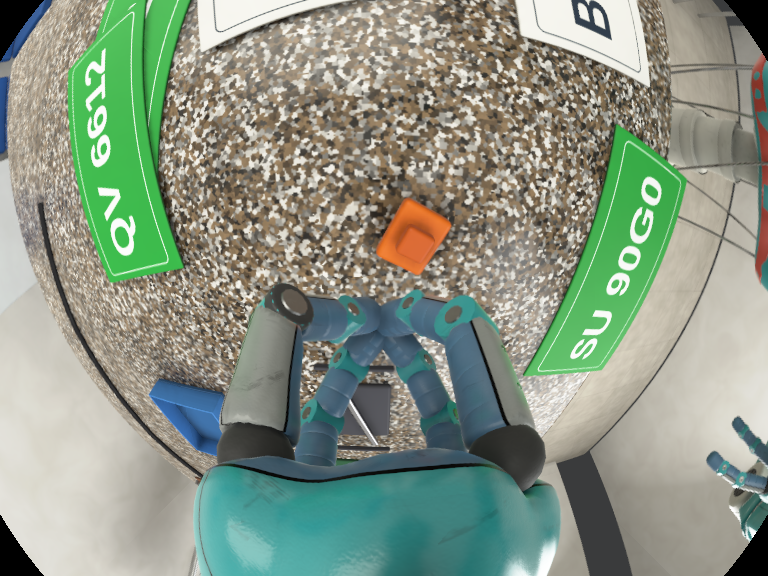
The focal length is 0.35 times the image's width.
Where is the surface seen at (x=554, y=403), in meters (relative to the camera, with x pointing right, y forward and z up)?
(0.270, 0.339, -0.183)

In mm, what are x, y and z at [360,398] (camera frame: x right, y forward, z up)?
(-28, 299, -131)

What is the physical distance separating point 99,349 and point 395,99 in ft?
2.078

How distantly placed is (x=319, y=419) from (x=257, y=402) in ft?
0.200

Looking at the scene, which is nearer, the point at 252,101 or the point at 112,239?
the point at 252,101

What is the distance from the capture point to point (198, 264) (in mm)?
218

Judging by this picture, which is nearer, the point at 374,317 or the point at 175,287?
the point at 374,317

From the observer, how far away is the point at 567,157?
0.552 ft

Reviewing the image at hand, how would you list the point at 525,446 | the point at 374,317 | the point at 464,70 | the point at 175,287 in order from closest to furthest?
1. the point at 525,446
2. the point at 374,317
3. the point at 464,70
4. the point at 175,287

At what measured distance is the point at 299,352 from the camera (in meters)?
0.063

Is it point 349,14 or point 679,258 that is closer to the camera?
point 349,14

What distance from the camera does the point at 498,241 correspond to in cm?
20.9

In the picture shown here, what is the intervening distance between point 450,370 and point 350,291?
176 millimetres

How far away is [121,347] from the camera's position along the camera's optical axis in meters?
0.290

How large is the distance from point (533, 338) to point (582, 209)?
0.148 m

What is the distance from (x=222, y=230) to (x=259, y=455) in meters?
0.219

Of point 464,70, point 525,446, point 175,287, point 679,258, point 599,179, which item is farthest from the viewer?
point 679,258

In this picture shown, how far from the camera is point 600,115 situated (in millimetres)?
144

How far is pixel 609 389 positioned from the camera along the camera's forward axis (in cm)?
163.2

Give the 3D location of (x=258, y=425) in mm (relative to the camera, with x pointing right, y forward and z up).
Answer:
(-24, 42, -26)

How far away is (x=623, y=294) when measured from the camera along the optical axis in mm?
232

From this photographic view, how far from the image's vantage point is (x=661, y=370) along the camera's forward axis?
1.586 metres

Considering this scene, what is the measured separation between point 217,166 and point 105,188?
162 mm
